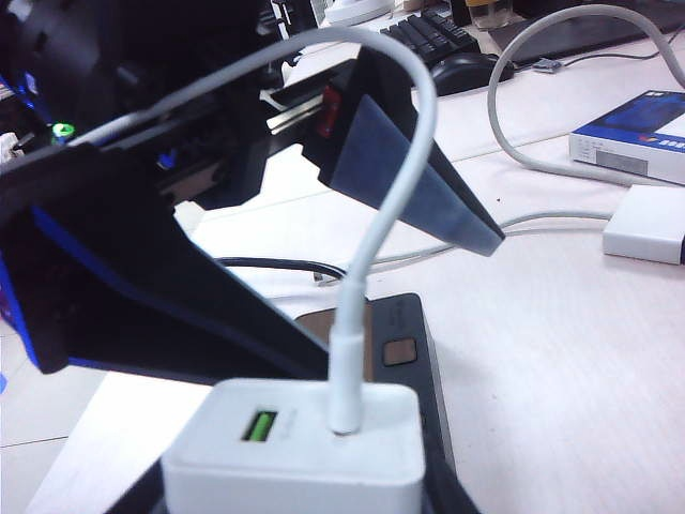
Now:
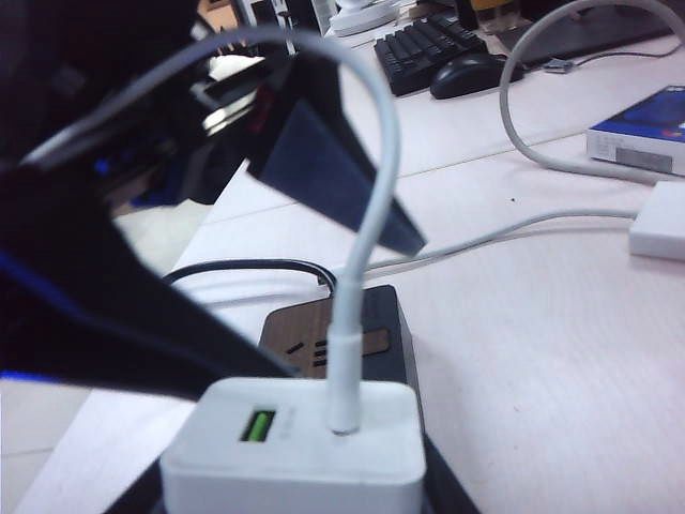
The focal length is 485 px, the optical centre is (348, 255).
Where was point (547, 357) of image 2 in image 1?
[524, 349]
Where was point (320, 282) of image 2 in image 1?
[315, 277]
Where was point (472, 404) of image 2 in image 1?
[455, 392]
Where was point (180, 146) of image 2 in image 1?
moved
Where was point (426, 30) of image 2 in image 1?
[420, 26]
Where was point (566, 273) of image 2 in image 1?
[545, 271]
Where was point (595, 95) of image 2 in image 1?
[580, 97]
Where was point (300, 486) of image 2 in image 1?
moved
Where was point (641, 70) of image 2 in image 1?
[626, 72]
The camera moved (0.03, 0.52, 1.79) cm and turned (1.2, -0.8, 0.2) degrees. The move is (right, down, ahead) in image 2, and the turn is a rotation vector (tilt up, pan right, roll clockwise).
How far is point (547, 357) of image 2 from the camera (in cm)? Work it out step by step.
In image 1: (524, 349)
Lens distortion: small
With the camera's turn undone = (524, 349) rotated by (-1.2, 0.8, -0.2) degrees = (533, 359)
Shift in x = 533 - 547 = -14 px
Pixels from centre = 533 - 348 = 185 px
Depth = (focal length * move right - pixels from centre * move ahead) / shift = (485 * 0.03 - 185 * 1.79) / (-14) = (14.55 - 331.15) / (-14) = -316.6 / (-14) = 22.6 cm
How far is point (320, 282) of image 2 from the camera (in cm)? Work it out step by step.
In image 1: (315, 277)
Lens distortion: small
With the camera's turn undone = (315, 277) rotated by (-1.2, 0.8, -0.2) degrees = (322, 287)
Shift in y = 287 - 282 = 5 px, too small to triangulate
Depth ~ 32.5 cm
